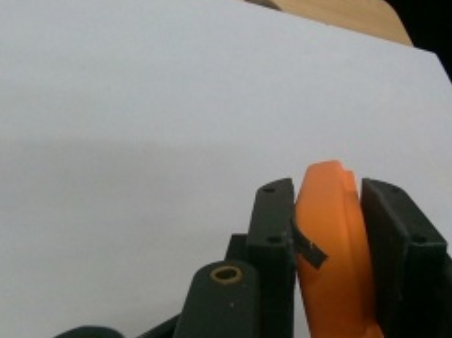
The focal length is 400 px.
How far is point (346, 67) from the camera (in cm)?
36.5
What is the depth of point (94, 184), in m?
0.191
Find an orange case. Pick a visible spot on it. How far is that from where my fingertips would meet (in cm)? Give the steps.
Where the fingertips would meet: pixel (320, 235), depth ≈ 11.4 cm
Orange case: pixel (337, 285), depth ≈ 8.9 cm
Forward = object depth − fingertip depth = 8.9 − 11.4 = -2.5 cm
Right of the fingertips ≈ 0.2 cm
Down from the fingertips ≈ 1.0 cm
Distance = √(forward² + right² + down²) = √((-2.5)² + 0.2² + 1.0²) = 2.7 cm
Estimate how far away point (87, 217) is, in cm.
18.2
